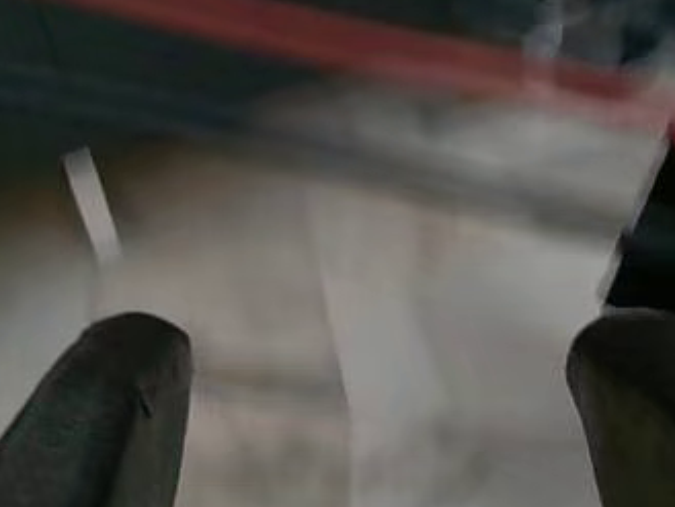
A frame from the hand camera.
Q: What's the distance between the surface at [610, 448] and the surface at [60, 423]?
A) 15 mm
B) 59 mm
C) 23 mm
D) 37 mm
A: B) 59 mm
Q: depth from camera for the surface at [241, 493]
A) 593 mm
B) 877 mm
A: B) 877 mm
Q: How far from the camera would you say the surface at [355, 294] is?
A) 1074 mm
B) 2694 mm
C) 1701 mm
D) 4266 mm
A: A) 1074 mm
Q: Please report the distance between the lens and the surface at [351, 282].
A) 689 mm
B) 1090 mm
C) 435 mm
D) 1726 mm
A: B) 1090 mm
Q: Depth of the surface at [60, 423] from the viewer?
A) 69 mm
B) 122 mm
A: A) 69 mm
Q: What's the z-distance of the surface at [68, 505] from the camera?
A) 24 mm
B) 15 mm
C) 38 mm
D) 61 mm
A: D) 61 mm
